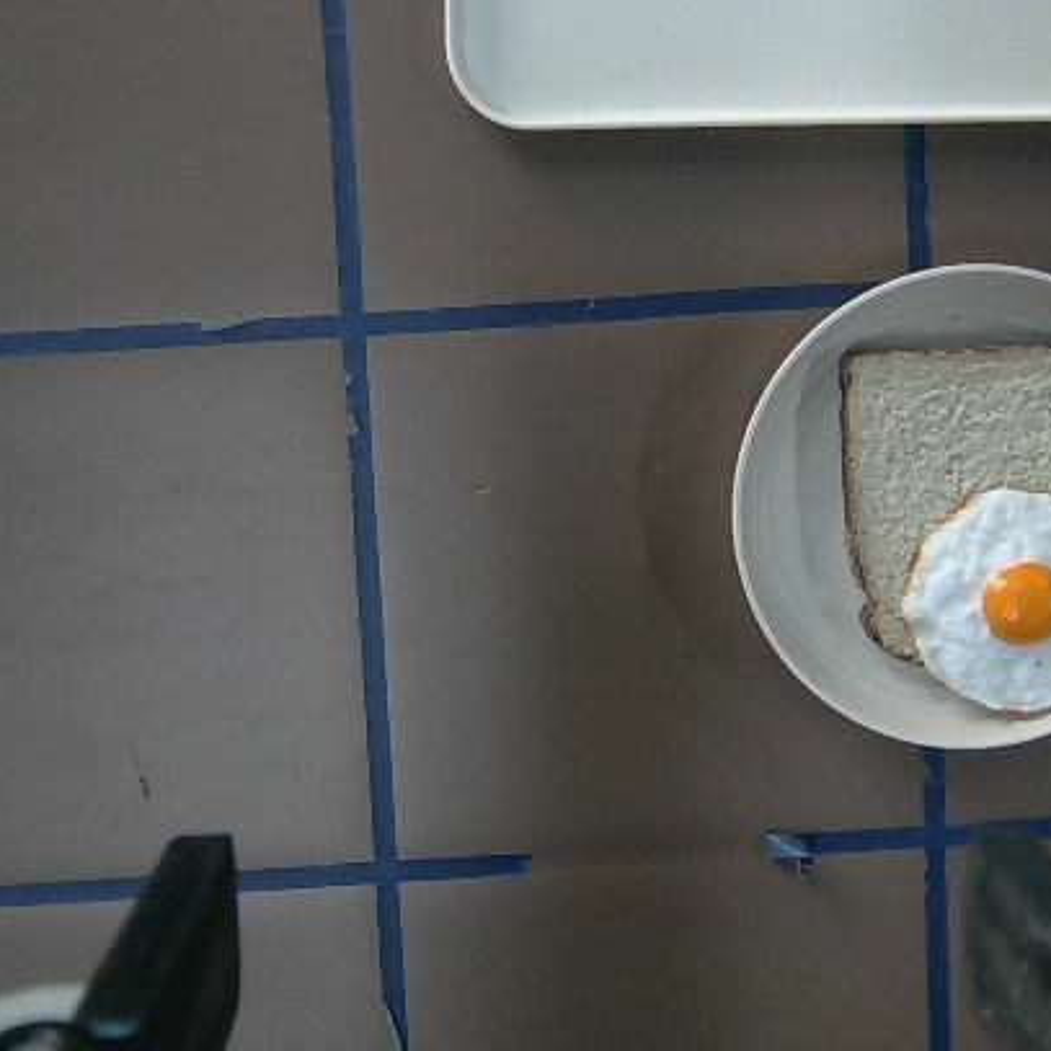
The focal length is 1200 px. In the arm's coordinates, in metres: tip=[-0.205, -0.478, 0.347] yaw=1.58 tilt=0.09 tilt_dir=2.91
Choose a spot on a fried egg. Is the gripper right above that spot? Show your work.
Fried egg: pixel (1016, 592)
Spot straight below the gripper: (517, 546)
Error right in the picture ≈ 0.201 m
Error up in the picture ≈ -0.019 m
Picture right, in the arm's axes = (cos(yaw), sin(yaw)) = (cos(1.58), sin(1.58)) = (-0.009, 1.000)
Picture up, in the arm's axes = (-sin(yaw), cos(yaw)) = (-1.000, -0.009)
Move = error right × picture right + error up × picture up = 0.201 × (-0.009, 1.000) + (-0.019) × (-1.000, -0.009) = (0.017, 0.201) m
Goal = tip + move = (-0.205, -0.478) + (0.017, 0.201) = (-0.188, -0.277) m
Length of the move = √(0.017² + 0.201²) = 0.202 m
Lined up (within 0.02 m)? 0.202 ≥ 0.02, so no
